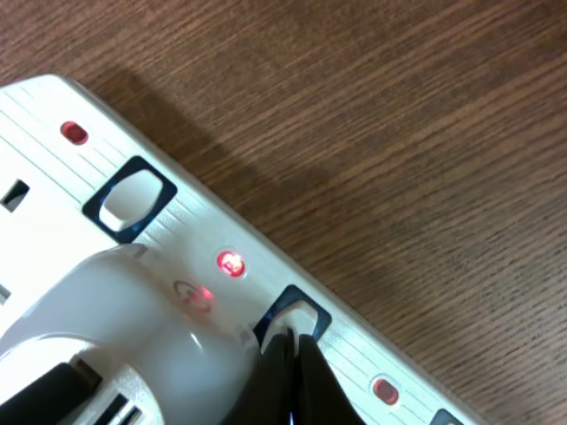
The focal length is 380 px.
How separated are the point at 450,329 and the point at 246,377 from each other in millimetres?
75

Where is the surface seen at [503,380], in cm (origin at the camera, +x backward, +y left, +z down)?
(-12.3, -7.2, 5.5)

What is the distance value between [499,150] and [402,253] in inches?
1.75

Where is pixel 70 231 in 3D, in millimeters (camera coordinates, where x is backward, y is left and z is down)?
(-101, 56, 5)

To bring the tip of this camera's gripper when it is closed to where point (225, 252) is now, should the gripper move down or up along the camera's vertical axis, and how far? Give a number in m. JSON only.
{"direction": "up", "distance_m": 0.024}

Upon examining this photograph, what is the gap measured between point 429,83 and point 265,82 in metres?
0.052

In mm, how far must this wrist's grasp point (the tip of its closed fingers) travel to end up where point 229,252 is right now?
30

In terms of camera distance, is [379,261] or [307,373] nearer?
[307,373]

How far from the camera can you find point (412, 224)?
0.401 feet

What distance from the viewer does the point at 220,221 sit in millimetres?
104

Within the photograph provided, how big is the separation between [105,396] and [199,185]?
0.056 meters

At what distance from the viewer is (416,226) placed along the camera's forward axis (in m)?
0.122

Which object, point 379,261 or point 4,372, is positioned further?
point 379,261

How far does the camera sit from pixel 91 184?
0.329ft

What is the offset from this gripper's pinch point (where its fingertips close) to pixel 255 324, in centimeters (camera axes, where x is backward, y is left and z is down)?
(-0.9, 0.9, -0.4)

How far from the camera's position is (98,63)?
12.5cm

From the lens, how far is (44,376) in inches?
2.57

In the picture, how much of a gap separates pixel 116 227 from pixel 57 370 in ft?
0.139

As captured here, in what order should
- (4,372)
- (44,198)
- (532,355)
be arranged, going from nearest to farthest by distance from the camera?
(4,372)
(44,198)
(532,355)

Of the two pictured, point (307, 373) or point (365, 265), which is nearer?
point (307, 373)

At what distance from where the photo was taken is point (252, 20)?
12.2 cm

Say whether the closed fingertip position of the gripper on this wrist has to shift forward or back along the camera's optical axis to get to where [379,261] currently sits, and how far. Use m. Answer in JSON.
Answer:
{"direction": "forward", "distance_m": 0.029}

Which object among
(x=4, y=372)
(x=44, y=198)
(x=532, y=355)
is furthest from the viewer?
(x=532, y=355)

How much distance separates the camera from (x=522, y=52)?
117 mm

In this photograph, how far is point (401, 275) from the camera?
0.404 ft

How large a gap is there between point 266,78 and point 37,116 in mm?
65

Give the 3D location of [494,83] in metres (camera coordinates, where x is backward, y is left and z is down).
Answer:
(-0.118, -0.066, -0.041)
